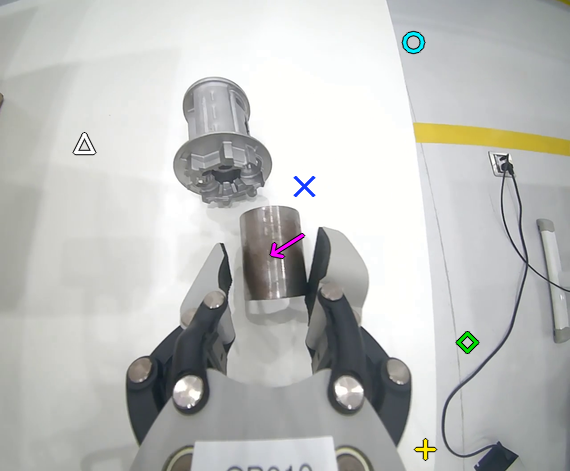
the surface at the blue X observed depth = 0.164 meters
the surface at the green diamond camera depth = 0.693 meters
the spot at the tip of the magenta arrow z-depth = 0.107 meters
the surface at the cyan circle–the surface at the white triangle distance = 1.579 meters
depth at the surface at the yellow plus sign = 0.127 meters
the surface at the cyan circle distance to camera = 1.040 meters
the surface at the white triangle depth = 0.170 meters
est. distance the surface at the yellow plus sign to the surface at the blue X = 0.194 meters
